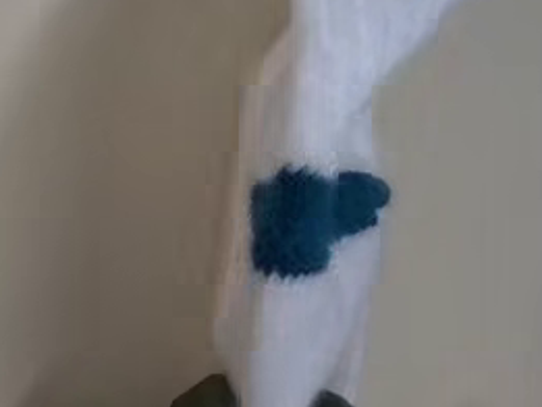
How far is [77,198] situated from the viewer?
92 mm

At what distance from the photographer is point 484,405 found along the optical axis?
5.65 inches

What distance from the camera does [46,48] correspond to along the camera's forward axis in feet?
0.32

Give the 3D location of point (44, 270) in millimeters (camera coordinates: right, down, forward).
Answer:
(-25, 7, 88)

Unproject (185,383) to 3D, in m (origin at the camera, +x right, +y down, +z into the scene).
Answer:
(-0.010, 0.021, 0.093)

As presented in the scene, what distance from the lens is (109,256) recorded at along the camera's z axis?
0.09 m

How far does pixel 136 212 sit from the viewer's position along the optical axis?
9.6cm

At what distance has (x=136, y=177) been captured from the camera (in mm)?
97

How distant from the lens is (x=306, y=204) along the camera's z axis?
84 millimetres

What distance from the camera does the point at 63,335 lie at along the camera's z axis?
8.7 cm

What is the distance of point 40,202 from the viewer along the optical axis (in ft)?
0.29
